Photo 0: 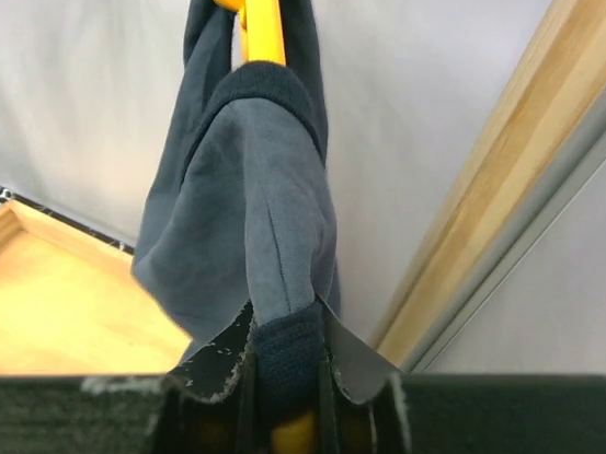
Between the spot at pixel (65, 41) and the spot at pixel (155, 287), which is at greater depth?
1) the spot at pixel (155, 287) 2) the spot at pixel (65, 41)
2
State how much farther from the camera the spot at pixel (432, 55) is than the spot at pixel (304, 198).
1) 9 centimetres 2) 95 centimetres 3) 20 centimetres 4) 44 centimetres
3
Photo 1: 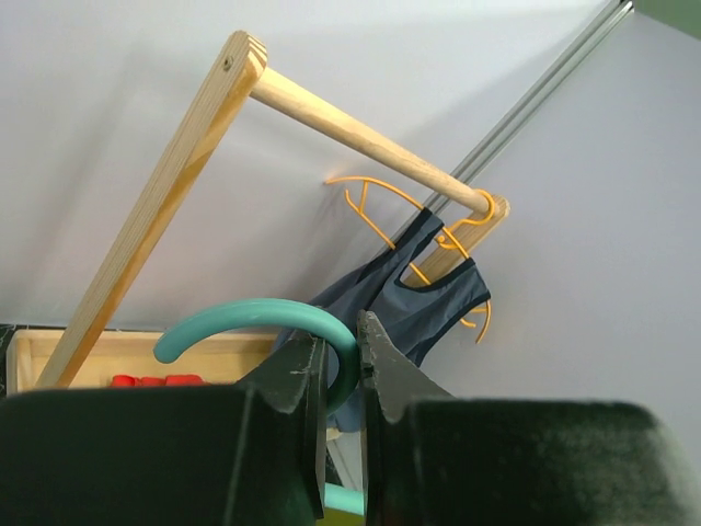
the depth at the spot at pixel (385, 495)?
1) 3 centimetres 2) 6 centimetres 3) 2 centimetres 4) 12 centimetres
2
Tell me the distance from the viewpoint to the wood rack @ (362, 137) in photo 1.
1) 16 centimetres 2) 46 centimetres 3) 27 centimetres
2
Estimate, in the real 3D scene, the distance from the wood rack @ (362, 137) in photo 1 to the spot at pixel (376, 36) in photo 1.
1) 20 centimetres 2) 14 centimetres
1
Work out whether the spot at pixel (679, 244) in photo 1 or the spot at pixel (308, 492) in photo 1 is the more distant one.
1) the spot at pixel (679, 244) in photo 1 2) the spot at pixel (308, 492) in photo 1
1
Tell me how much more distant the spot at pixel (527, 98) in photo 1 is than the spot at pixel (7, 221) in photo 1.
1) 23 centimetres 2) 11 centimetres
1
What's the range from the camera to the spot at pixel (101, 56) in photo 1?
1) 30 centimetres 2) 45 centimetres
2
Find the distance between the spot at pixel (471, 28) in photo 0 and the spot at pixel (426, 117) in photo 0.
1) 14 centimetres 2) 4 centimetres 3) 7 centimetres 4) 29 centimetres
3
